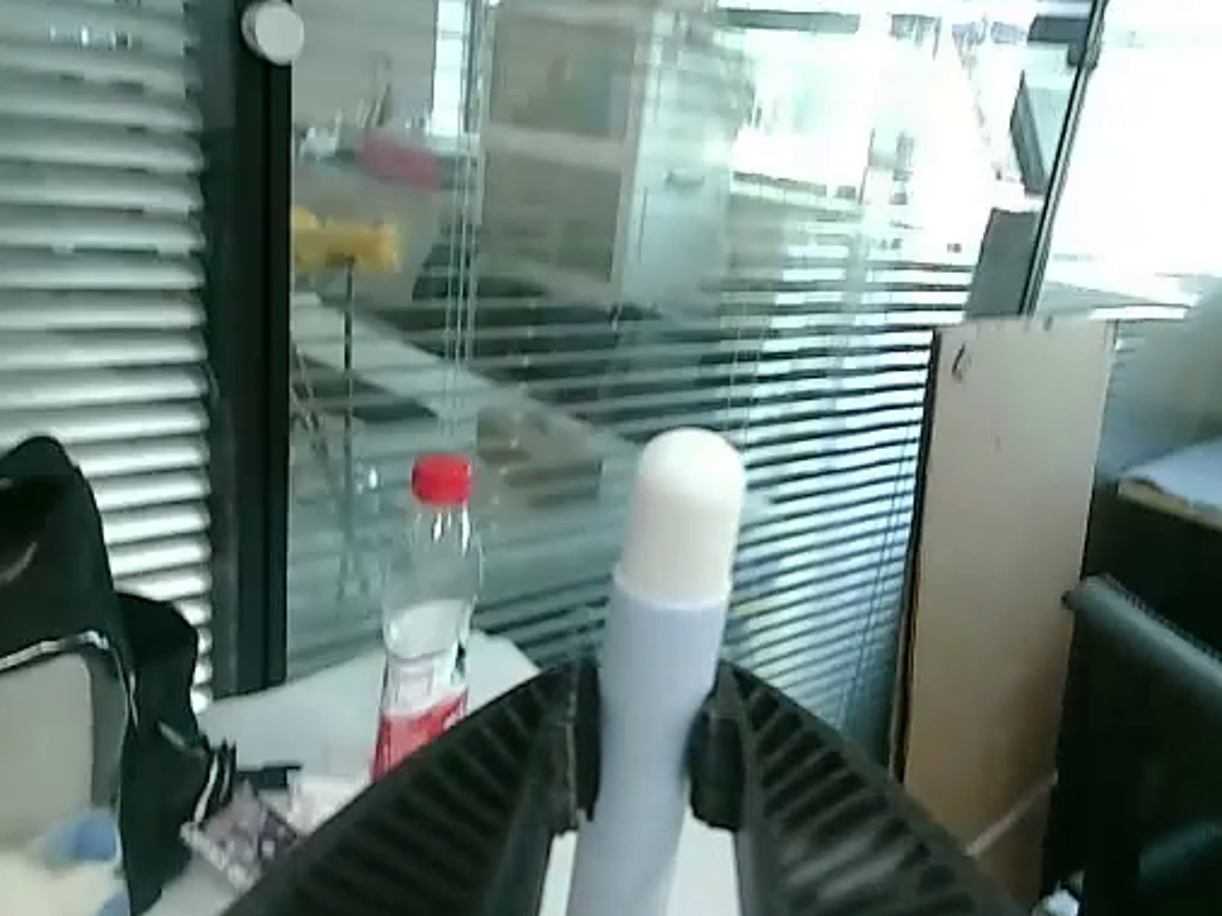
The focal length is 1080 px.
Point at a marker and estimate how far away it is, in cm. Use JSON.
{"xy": [678, 517], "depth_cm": 12.6}
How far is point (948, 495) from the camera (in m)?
1.157
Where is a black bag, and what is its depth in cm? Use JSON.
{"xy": [39, 589], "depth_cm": 45.4}
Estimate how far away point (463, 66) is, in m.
0.757
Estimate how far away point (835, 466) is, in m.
1.198
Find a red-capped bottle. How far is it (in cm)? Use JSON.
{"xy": [425, 608], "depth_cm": 59.1}
